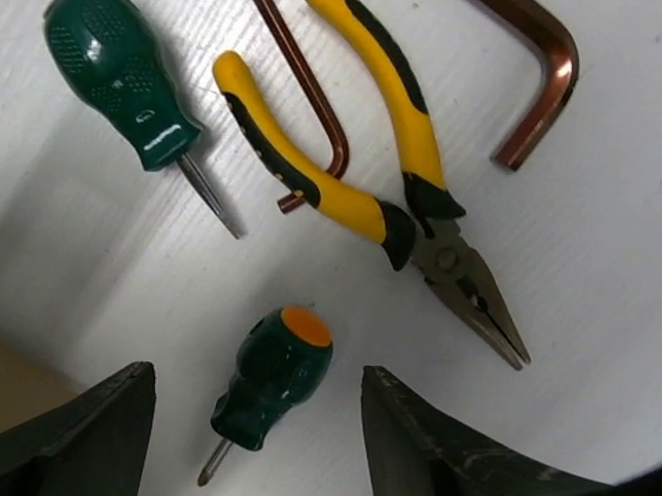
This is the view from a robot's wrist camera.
- In the camera's view, would moving the gripper a little to the left bring it sideways nearer to the green-handled screwdriver at (101,43)?
- Yes.
- If the arm must approach the green-handled screwdriver at (101,43) from the side without crossing over the pliers at (456,272) in the image, should it come from the right or left?
- Left.
- After a quarter turn clockwise of the image, which of the pliers at (456,272) or the green-handled screwdriver at (101,43) lies closer to the left edge?
- The pliers.
- Would nudging the camera rightward bring the pliers at (456,272) closer to the middle of the view?
- Yes.
